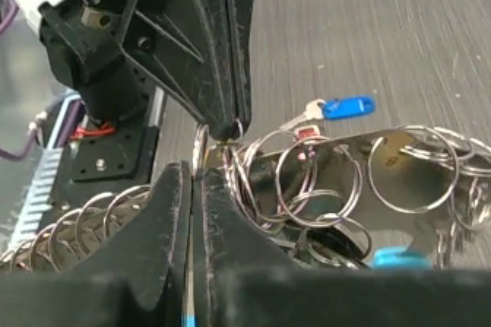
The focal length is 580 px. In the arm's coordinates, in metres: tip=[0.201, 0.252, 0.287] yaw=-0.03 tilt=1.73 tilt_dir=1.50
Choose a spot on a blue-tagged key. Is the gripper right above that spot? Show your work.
Blue-tagged key: pixel (344, 107)
Spot straight below the gripper: below the image
Gap right in the image ≈ 0.077 m
Gap up in the image ≈ 0.307 m
Image right, in the arm's axes = (cos(yaw), sin(yaw)) = (cos(-0.03), sin(-0.03)) = (1.000, -0.030)
Image up, in the arm's axes = (-sin(yaw), cos(yaw)) = (0.030, 1.000)
Move = gap right × image right + gap up × image up = 0.077 × (1.000, -0.030) + 0.307 × (0.030, 1.000) = (0.086, 0.305) m
Goal = tip + move = (0.201, 0.252) + (0.086, 0.305) = (0.287, 0.557) m
Distance to move = √(0.086² + 0.305²) = 0.317 m
Lined up (within 0.02 m)? 0.317 ≥ 0.02, so no
